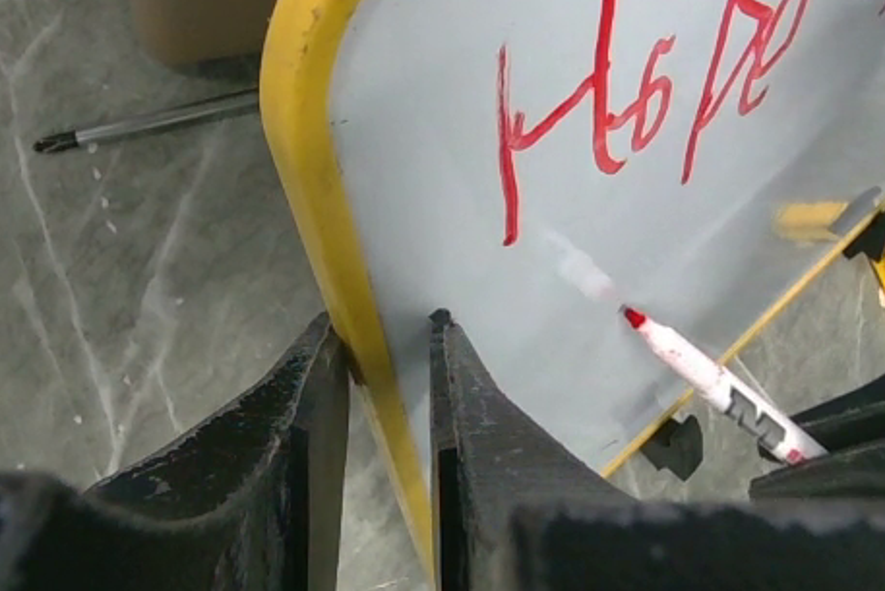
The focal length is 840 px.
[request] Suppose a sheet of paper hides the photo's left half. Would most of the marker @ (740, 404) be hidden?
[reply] No
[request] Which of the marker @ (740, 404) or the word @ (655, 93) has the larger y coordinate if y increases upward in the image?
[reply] The word
